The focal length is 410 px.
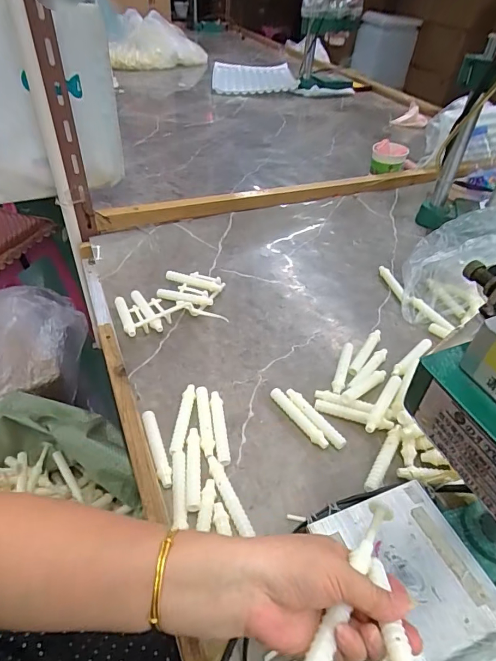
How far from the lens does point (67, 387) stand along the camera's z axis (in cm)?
82.4

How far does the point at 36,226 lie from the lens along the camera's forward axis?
115.5 centimetres

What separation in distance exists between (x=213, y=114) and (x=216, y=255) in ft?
2.46

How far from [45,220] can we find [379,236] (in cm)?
91.9

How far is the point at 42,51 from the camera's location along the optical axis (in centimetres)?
57.3

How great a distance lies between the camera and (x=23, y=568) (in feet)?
0.85

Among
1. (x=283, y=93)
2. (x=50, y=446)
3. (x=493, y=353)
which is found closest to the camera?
(x=493, y=353)

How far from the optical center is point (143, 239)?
0.75 m

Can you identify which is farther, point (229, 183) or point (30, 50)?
point (229, 183)

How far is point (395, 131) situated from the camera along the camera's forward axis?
3.973 feet

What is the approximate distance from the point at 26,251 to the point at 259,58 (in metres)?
1.59

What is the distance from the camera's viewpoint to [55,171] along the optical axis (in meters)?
0.65

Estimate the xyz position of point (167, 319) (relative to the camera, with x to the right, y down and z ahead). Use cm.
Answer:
(-11.8, -1.6, 60.0)

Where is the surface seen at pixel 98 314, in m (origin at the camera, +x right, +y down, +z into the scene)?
(-0.225, -0.023, 0.622)

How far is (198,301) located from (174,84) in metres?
1.30

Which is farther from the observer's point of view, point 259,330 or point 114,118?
point 114,118

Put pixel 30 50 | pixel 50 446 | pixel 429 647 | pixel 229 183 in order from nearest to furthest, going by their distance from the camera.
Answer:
pixel 429 647 < pixel 30 50 < pixel 50 446 < pixel 229 183

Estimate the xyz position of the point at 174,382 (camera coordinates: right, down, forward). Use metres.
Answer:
(-0.095, 0.067, 0.532)

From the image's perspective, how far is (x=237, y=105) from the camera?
132.0 centimetres

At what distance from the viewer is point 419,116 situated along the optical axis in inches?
48.37

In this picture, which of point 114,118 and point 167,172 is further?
point 167,172

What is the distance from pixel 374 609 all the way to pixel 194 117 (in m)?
1.31

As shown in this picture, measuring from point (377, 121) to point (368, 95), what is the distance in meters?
0.23
